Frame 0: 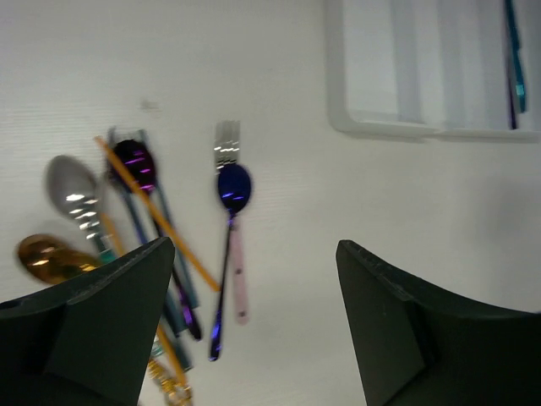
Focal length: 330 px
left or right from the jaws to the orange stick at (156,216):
left
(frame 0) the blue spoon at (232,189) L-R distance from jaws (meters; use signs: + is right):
-0.030
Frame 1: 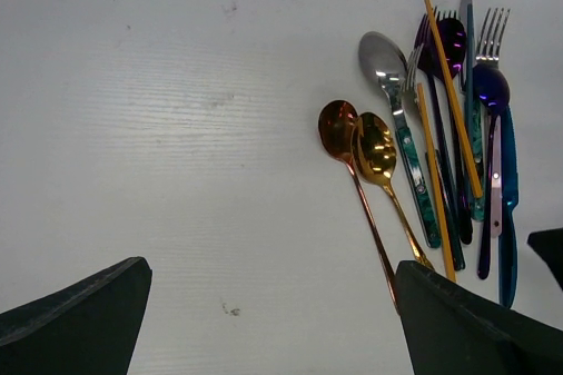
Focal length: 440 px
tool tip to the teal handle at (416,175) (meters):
0.284
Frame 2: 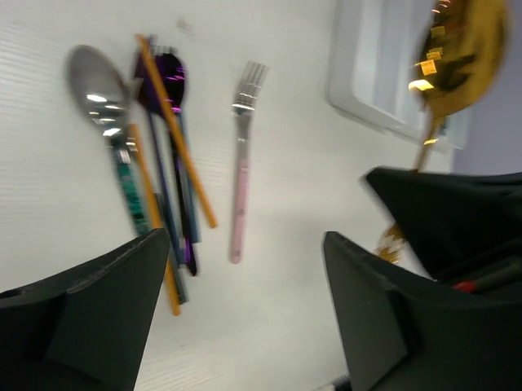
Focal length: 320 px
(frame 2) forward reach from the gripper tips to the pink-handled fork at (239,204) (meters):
0.133
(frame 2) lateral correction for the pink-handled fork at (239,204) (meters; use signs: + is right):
-0.015
